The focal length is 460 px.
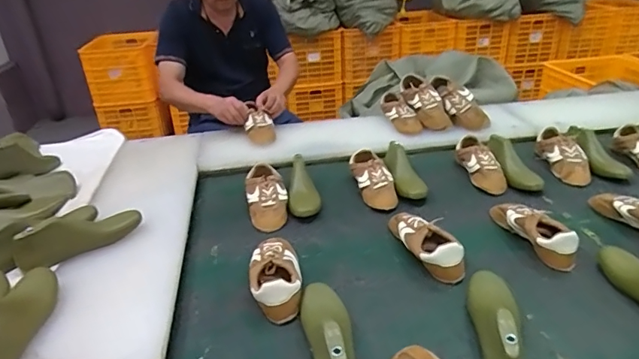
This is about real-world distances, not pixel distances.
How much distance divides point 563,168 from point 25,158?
1.395m

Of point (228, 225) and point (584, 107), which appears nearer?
point (228, 225)

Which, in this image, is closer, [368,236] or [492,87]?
[368,236]

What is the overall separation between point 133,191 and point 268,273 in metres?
0.446

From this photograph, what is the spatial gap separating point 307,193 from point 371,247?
23.0 cm

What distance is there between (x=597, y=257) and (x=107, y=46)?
2.623m

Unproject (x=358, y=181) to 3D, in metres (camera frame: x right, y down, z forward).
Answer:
(0.102, 0.005, 1.195)

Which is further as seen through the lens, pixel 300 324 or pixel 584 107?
pixel 584 107

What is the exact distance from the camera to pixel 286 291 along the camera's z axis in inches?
31.66

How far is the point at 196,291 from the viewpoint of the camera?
89.4 centimetres

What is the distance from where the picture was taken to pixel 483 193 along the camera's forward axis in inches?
46.56

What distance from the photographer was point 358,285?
0.890 m

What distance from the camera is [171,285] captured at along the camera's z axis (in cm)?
89.0

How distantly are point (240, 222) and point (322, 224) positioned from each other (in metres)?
0.194

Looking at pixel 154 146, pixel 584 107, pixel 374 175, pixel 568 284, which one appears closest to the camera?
pixel 568 284

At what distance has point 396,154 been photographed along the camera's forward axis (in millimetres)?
1230

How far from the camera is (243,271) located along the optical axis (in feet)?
3.048

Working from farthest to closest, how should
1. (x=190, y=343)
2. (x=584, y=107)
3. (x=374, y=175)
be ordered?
1. (x=584, y=107)
2. (x=374, y=175)
3. (x=190, y=343)

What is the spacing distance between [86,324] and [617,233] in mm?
1079

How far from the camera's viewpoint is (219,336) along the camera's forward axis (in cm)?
78.6

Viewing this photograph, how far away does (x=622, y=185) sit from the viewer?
1.185 metres

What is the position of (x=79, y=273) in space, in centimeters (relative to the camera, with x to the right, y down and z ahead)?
(-45.2, 17.7, 87.2)

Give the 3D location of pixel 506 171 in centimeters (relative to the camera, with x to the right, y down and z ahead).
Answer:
(48.5, -2.0, 120.3)
